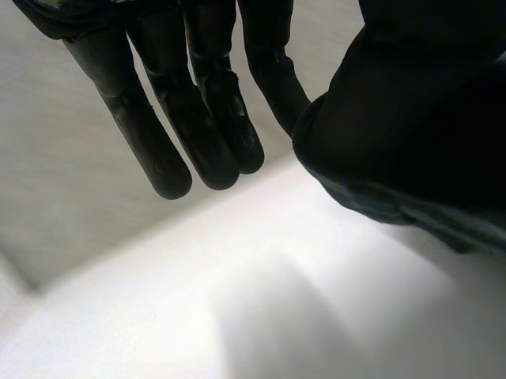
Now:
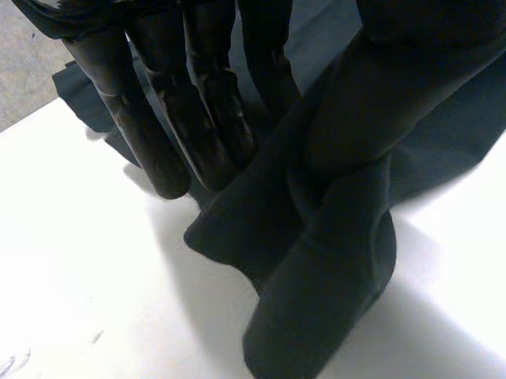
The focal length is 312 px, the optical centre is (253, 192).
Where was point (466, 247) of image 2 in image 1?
out of view
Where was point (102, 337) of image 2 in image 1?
out of view
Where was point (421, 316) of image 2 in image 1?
out of view
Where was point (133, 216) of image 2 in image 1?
out of view
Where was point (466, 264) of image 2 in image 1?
out of view
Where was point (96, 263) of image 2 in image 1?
out of view
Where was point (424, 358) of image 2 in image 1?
out of view
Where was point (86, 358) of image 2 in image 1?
out of view
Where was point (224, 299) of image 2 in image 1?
out of view
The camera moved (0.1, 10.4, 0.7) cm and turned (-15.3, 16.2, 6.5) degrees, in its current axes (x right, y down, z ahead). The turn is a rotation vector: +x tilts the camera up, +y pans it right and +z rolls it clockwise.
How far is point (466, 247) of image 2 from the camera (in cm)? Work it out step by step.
In image 1: out of view, so can't triangulate
Estimated depth: about 23.1 cm
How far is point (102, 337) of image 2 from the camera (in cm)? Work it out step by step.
In image 1: out of view, so can't triangulate
Estimated depth: about 25.9 cm
